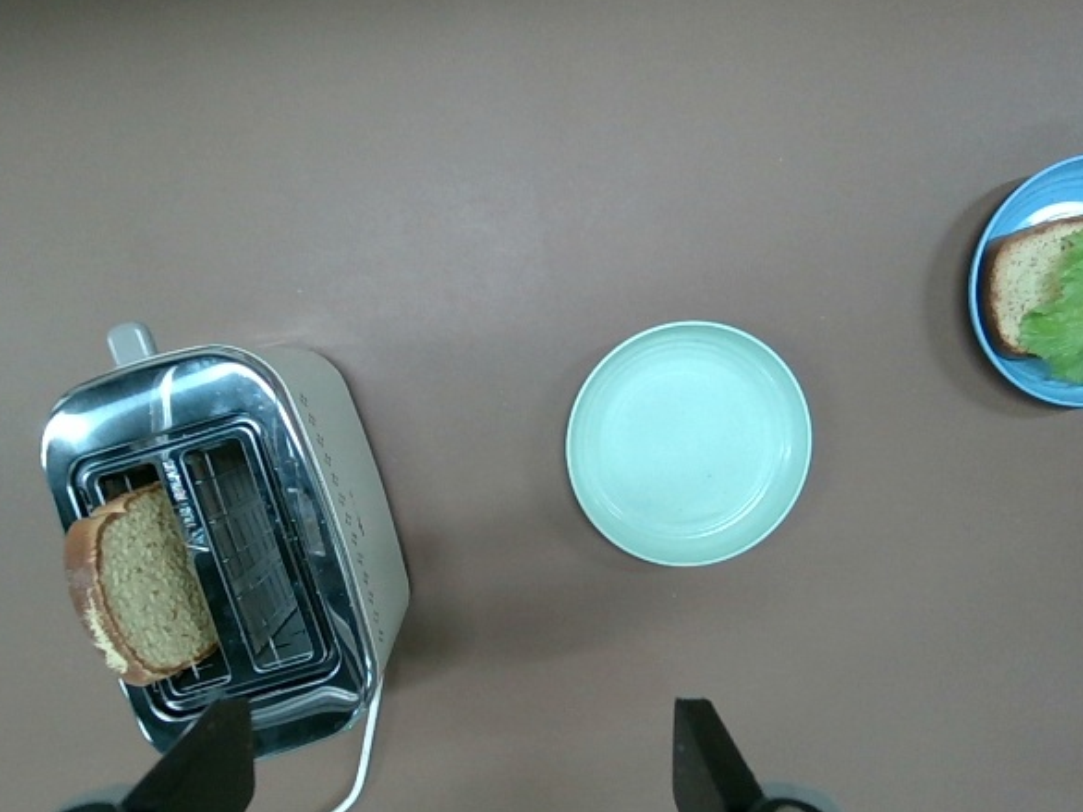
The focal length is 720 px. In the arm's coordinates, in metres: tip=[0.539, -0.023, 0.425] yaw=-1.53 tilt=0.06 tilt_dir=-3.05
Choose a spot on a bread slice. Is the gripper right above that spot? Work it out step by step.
Bread slice: at (137, 592)
Where the gripper would land: (496, 441)
Offset right in the image ≈ -0.196 m
Offset up in the image ≈ -0.050 m
Image right, in the arm's axes = (cos(yaw), sin(yaw)) = (cos(-1.53), sin(-1.53)) = (0.041, -0.999)
Image up, in the arm's axes = (-sin(yaw), cos(yaw)) = (0.999, 0.041)
Move = offset right × image right + offset up × image up = -0.196 × (0.041, -0.999) + (-0.050) × (0.999, 0.041) = (-0.058, 0.194) m
New position = tip + move = (0.539, -0.023) + (-0.058, 0.194) = (0.481, 0.171) m
Length of the move = √((-0.058)² + 0.194²) = 0.202 m
Lined up (within 0.02 m)? 0.202 ≥ 0.02, so no
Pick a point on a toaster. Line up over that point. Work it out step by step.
Toaster: at (252, 439)
Where the gripper would land: (496, 441)
Offset right in the image ≈ -0.136 m
Offset up in the image ≈ 0.031 m
Image right, in the arm's axes = (cos(yaw), sin(yaw)) = (cos(-1.53), sin(-1.53)) = (0.041, -0.999)
Image up, in the arm's axes = (-sin(yaw), cos(yaw)) = (0.999, 0.041)
Move = offset right × image right + offset up × image up = -0.136 × (0.041, -0.999) + 0.031 × (0.999, 0.041) = (0.025, 0.137) m
New position = tip + move = (0.539, -0.023) + (0.025, 0.137) = (0.564, 0.114) m
Length of the move = √(0.025² + 0.137²) = 0.139 m
Already lined up (within 0.02 m)? 0.139 ≥ 0.02, so no
